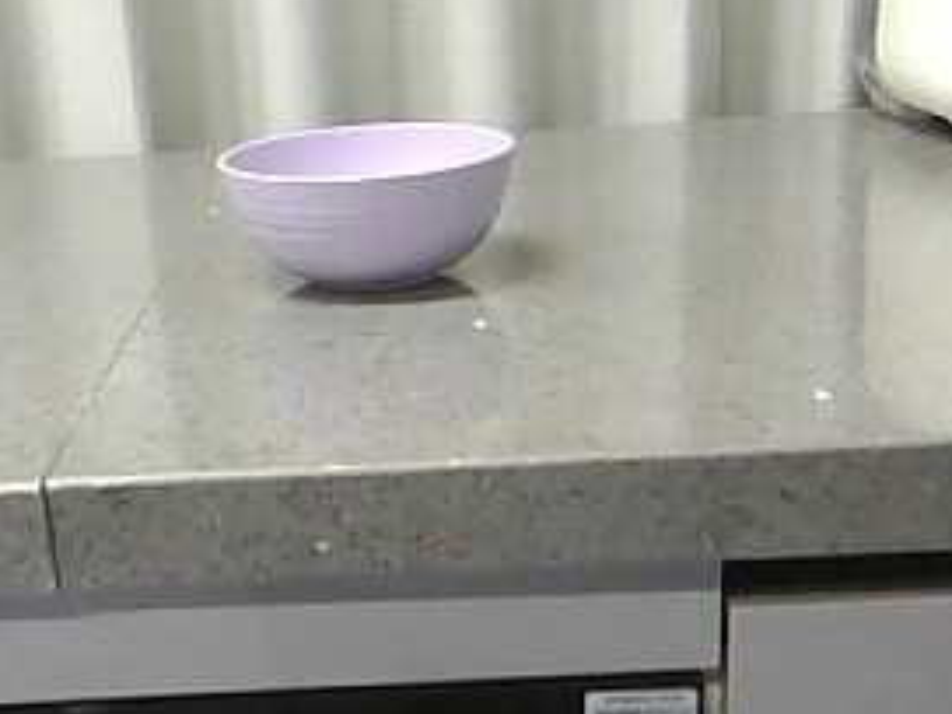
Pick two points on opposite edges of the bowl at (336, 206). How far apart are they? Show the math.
Real size ≈ 11.7 cm
Endpoints: (229, 206), (498, 206)
Size in pixels = 498 - 229 = 269 px
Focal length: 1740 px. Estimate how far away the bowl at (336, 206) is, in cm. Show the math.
Distance = focal length · real size / size in pixels = 1740 · 11.7 / 269 = 75.7 cm
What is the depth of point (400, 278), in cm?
75.9
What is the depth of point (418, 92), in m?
1.17
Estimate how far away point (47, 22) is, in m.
1.15
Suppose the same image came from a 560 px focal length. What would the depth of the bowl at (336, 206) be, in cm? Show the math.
Distance = focal length · real size / size in pixels = 560 · 11.7 / 269 = 24.4 cm
